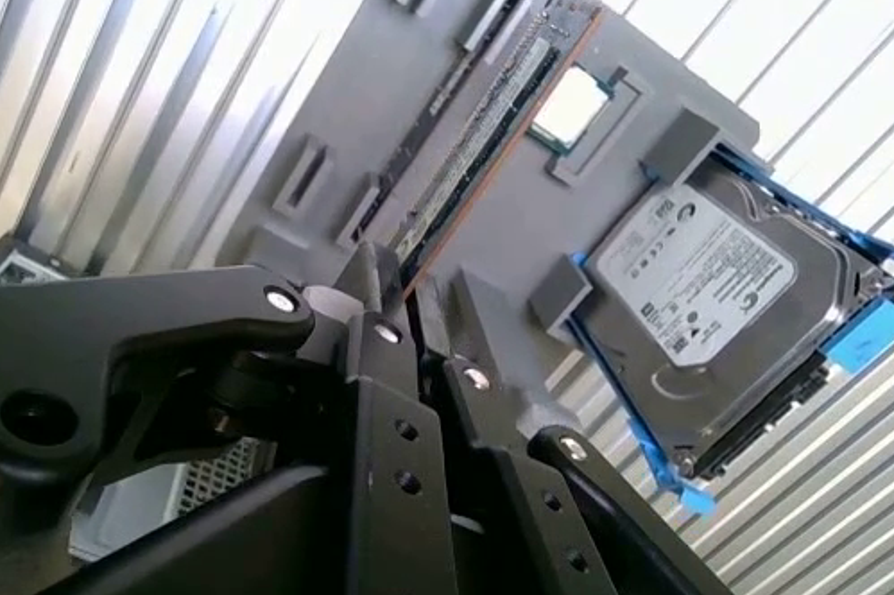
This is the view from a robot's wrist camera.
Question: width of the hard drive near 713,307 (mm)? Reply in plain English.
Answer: About 103mm, judging by the image.

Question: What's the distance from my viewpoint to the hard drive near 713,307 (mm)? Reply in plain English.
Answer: The camera is 290mm from the hard drive near 713,307.

